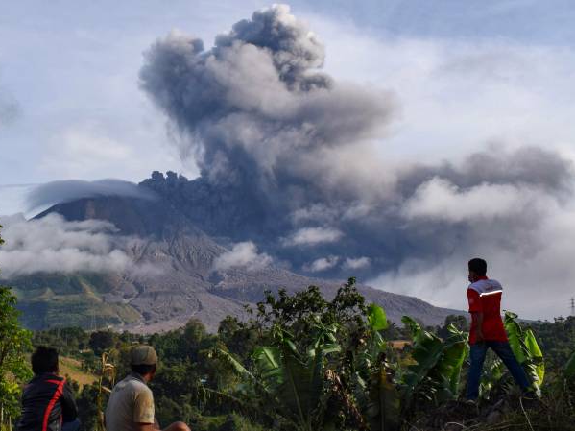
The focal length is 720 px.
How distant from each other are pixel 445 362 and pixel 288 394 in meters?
2.23

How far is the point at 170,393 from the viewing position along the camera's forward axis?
4866 centimetres

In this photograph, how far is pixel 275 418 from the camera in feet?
36.7

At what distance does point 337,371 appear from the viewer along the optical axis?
1091cm

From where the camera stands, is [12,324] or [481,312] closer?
[481,312]

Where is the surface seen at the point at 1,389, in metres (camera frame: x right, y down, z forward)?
(-6.24, 3.79, 15.52)

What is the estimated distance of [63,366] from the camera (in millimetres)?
73011

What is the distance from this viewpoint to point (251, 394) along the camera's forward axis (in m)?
11.1

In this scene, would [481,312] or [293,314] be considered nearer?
[481,312]

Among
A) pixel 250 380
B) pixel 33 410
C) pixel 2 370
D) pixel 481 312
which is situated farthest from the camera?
pixel 2 370

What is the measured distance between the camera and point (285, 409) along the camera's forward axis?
1044 centimetres

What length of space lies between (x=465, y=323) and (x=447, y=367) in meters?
36.0

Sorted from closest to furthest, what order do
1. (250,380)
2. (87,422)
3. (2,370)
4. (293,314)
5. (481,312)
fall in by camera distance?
(481,312) < (250,380) < (2,370) < (293,314) < (87,422)

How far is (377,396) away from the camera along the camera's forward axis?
9.15 m

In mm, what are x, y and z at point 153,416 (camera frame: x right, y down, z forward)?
(-1055, 1576, 5627)

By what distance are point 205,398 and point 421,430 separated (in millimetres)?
4243

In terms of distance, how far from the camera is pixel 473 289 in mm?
8690

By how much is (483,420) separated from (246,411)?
5.18m

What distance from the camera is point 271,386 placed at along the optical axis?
405 inches

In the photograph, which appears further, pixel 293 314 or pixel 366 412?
pixel 293 314

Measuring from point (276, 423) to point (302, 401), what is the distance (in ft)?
3.83

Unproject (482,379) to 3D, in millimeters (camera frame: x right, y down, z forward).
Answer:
(2998, 2529, 11210)

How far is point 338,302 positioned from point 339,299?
0.51ft
